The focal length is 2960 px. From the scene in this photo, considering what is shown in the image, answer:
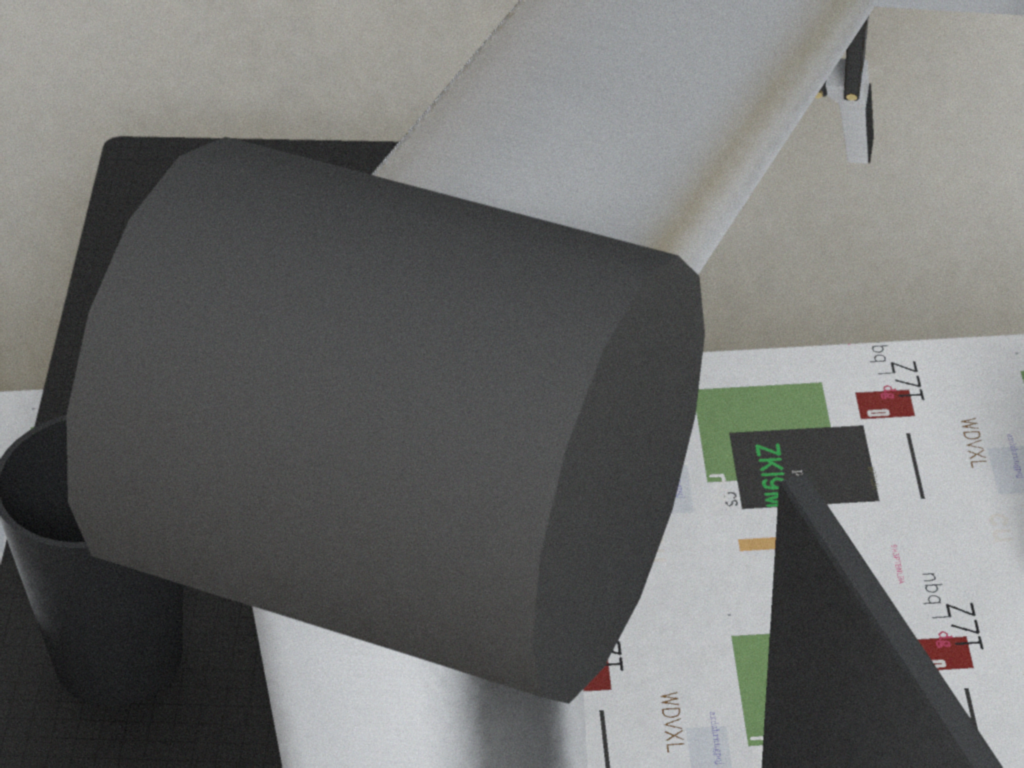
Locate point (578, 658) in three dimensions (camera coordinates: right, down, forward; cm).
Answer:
(1.6, 6.5, 70.3)

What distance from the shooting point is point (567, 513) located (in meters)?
0.661

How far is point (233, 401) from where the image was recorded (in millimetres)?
671

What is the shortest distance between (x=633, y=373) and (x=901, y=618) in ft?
0.354

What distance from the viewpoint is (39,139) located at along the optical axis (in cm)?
169.1

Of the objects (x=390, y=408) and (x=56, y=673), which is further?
(x=56, y=673)

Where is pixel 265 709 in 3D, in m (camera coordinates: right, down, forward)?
(-0.102, 0.135, 1.228)

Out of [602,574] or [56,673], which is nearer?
[602,574]

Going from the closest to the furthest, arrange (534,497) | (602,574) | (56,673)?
(534,497)
(602,574)
(56,673)

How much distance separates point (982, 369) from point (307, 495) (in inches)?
29.63

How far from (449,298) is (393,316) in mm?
13

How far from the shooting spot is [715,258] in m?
1.785

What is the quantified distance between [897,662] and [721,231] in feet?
0.449

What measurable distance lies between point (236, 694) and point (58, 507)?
0.353ft

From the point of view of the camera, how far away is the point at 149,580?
1.179 metres

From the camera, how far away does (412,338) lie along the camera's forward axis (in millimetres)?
663

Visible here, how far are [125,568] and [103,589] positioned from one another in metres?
0.014

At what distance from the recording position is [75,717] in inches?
48.28

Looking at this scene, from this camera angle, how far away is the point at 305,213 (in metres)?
0.689

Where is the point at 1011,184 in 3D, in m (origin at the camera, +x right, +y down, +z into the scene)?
(0.297, -0.119, 1.759)

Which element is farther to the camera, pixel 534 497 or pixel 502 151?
pixel 502 151

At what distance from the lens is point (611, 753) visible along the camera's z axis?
1209mm

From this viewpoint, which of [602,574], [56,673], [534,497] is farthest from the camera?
[56,673]
